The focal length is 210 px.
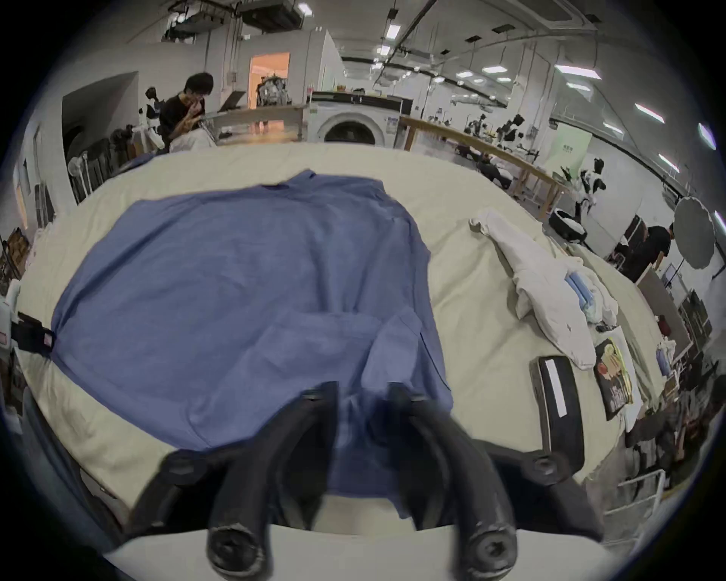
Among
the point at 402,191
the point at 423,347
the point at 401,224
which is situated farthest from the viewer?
the point at 402,191

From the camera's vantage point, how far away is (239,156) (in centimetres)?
55.8

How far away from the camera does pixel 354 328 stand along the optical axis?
196 mm

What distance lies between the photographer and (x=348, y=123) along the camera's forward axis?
1.13 metres

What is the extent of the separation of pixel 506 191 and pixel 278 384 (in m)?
4.66

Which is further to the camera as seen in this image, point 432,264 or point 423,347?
point 432,264

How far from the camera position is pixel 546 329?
8.67 inches

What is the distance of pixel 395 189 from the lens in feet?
1.48

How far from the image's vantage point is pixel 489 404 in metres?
0.17

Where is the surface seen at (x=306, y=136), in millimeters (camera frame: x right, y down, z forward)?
(-395, -1070, 1212)

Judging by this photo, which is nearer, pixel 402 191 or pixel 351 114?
pixel 402 191

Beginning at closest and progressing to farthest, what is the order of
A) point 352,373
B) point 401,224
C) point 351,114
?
point 352,373
point 401,224
point 351,114

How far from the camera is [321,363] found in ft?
0.57

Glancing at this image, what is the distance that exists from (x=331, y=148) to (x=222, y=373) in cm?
79.0

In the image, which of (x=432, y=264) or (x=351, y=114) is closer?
(x=432, y=264)

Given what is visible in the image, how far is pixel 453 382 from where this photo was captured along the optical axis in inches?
7.20

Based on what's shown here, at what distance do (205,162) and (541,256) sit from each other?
0.98 metres

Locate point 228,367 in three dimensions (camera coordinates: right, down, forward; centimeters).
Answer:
(-11.9, 6.8, 15.9)

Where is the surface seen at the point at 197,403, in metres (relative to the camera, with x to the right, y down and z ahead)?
(-0.139, 0.095, 0.129)

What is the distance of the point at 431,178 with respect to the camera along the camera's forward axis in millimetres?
576

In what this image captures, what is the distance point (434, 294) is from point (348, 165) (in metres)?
0.47

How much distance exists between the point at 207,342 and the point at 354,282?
0.17 metres

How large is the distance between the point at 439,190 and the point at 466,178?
0.30 m
